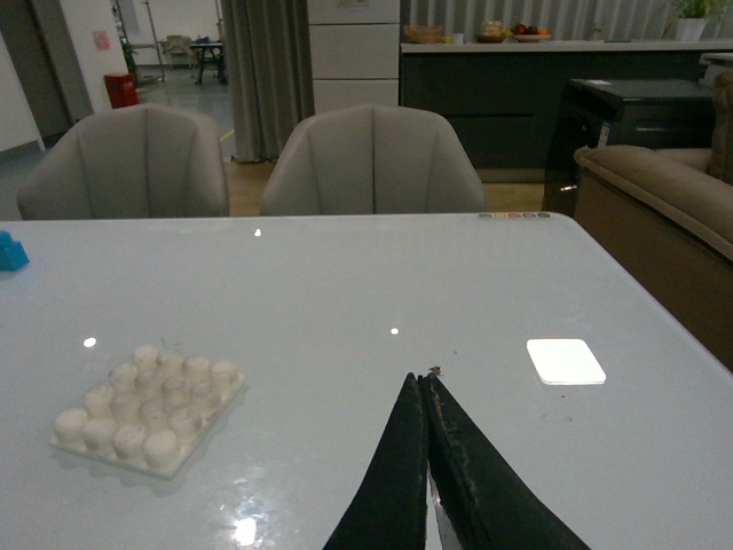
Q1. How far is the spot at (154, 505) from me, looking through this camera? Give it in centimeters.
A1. 36.1cm.

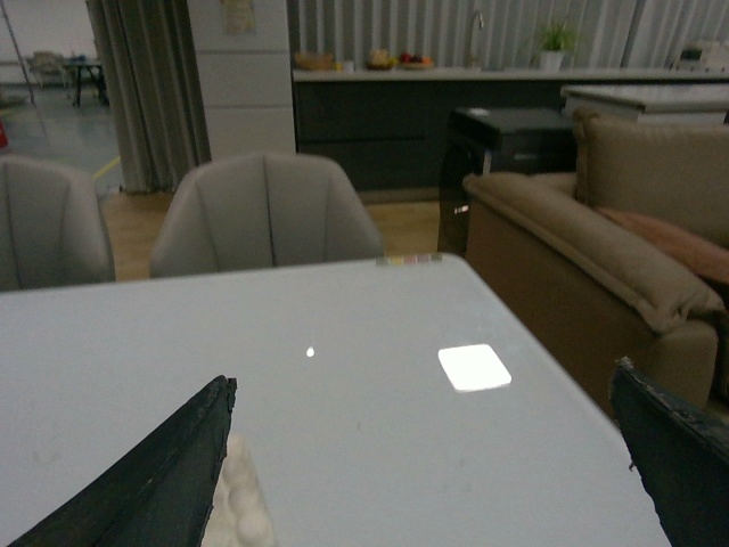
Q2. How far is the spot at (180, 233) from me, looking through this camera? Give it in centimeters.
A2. 90.8cm.

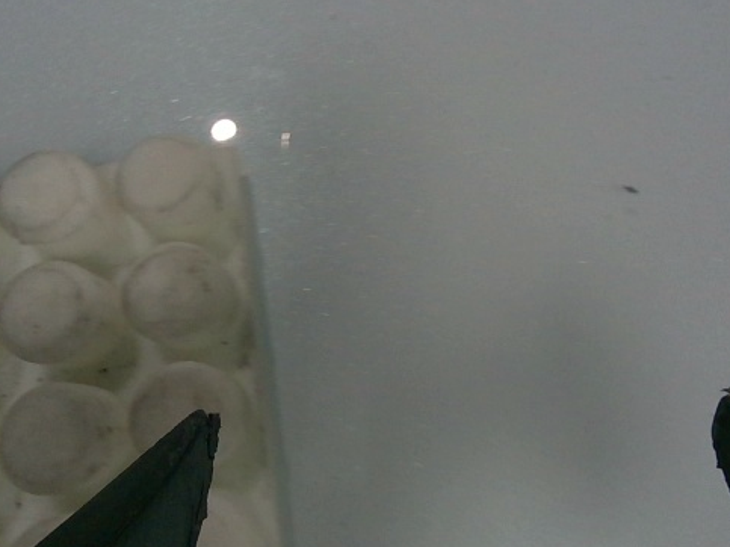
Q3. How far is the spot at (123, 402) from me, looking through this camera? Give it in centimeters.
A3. 16.4cm.

